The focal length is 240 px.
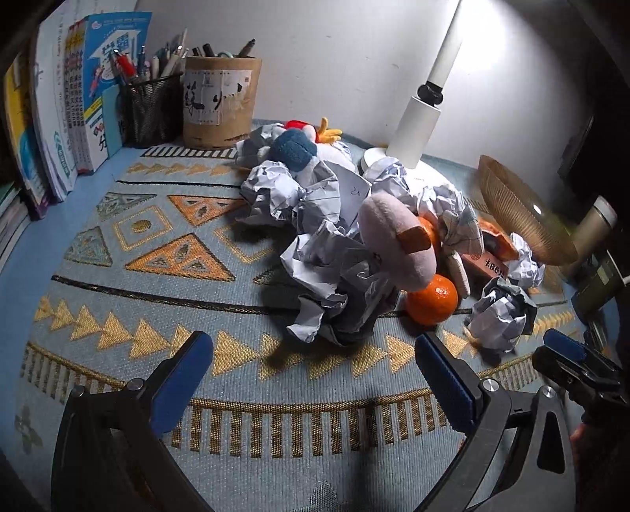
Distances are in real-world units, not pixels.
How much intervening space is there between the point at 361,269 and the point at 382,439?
0.326 feet

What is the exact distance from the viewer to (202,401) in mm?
103

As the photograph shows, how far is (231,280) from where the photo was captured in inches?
6.13

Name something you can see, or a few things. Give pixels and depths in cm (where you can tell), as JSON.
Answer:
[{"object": "soft pink plush", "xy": [398, 240], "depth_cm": 10.1}, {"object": "black mesh pen cup", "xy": [151, 108]}, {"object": "crumpled paper ball", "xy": [330, 291], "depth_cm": 11.9}, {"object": "cardboard tube", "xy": [222, 102], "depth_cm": 21.8}, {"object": "glossy round orange", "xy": [432, 299], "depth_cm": 14.5}]

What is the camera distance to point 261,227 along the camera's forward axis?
193 mm

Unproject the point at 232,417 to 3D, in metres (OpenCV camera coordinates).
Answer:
(-0.041, 0.081, 0.102)

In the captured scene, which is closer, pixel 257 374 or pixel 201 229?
pixel 257 374

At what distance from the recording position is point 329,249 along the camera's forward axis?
132 mm

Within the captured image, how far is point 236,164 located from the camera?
248 millimetres

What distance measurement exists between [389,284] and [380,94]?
329 millimetres

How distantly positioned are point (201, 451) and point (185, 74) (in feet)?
1.13

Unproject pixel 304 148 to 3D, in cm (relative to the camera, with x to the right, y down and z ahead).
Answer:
(-0.6, -9.2, 17.9)

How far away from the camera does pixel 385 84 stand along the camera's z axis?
0.920 feet

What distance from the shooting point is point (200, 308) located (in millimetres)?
137

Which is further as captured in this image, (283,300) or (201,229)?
(201,229)

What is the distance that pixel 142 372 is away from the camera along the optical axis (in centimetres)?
10.1

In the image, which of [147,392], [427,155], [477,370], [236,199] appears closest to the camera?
[147,392]

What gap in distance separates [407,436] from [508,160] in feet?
1.83
